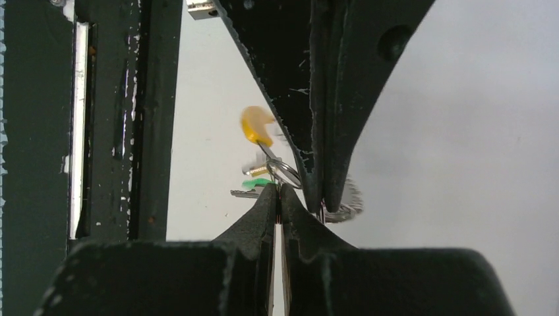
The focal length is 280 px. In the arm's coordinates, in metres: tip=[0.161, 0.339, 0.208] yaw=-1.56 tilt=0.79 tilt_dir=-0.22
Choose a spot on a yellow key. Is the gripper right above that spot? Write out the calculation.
Yellow key: pixel (257, 116)
Spot straight below the gripper: (242, 151)
Gap right in the picture ≈ 0.019 m
Gap up in the picture ≈ 0.042 m
Picture right, in the arm's axes = (cos(yaw), sin(yaw)) = (cos(-1.56), sin(-1.56)) = (0.011, -1.000)
Picture up, in the arm's axes = (-sin(yaw), cos(yaw)) = (1.000, 0.011)
Move = gap right × picture right + gap up × picture up = 0.019 × (0.011, -1.000) + 0.042 × (1.000, 0.011) = (0.042, -0.019) m
New position = tip + move = (0.161, 0.339) + (0.042, -0.019) = (0.203, 0.320) m
Distance to move = √(0.042² + (-0.019)²) = 0.046 m
Lined up (within 0.02 m)? 0.046 ≥ 0.02, so no
